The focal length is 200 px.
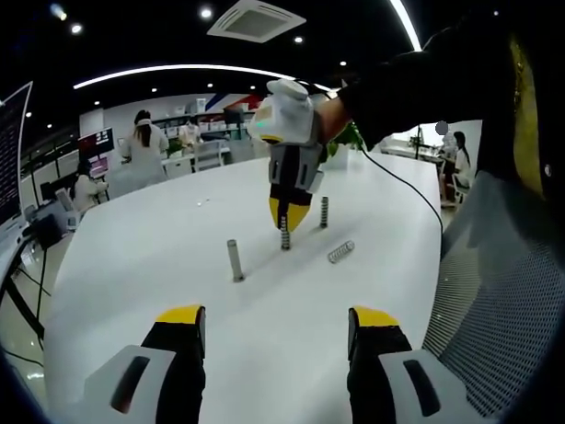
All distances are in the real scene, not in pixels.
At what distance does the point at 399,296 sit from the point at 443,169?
340.1 cm

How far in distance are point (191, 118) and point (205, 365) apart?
233.07 inches

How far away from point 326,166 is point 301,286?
79.8 cm

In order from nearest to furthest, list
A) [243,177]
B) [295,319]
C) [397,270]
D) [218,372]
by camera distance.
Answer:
1. [218,372]
2. [295,319]
3. [397,270]
4. [243,177]

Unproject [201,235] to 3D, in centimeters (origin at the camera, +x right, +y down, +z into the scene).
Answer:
(-16.0, 4.7, 36.2)

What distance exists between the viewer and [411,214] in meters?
0.404

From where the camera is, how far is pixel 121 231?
1.289 feet

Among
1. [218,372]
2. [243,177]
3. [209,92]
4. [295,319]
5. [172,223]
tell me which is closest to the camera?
[218,372]

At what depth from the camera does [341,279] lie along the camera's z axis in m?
0.237

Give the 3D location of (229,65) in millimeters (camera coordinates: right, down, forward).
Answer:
(-1136, -3207, 3260)

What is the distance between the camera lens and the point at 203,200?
22.51 inches

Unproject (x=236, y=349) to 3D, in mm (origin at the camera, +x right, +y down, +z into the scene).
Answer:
(-43, 131, 148)

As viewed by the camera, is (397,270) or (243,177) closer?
(397,270)

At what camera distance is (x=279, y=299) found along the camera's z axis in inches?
8.31

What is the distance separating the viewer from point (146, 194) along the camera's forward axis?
73.5cm

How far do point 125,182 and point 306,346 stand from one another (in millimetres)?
1561

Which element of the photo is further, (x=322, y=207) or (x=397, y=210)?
(x=397, y=210)

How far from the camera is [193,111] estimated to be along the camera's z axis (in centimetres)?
460.8

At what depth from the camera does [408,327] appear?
14.8 cm

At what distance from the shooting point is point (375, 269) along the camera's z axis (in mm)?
247

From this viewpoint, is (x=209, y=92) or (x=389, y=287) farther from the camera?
(x=209, y=92)

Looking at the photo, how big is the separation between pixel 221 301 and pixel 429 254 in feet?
1.081

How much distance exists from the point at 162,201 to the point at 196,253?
0.422 metres
